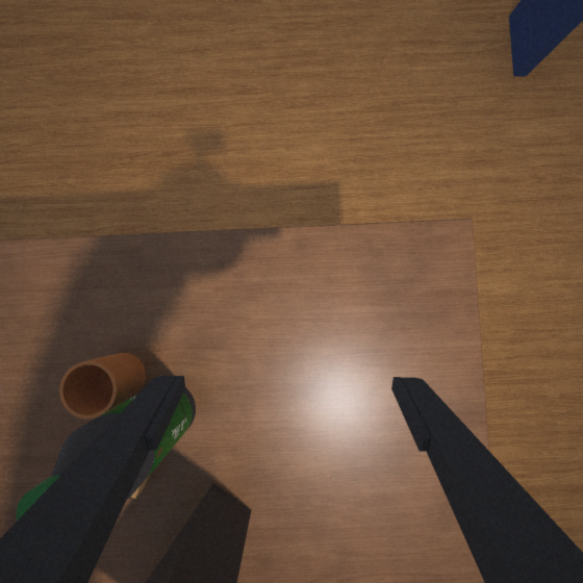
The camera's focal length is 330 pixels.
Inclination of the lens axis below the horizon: 87°
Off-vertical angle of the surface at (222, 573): 0°
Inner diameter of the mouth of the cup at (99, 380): 48 mm
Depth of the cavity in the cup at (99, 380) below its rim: 59 mm
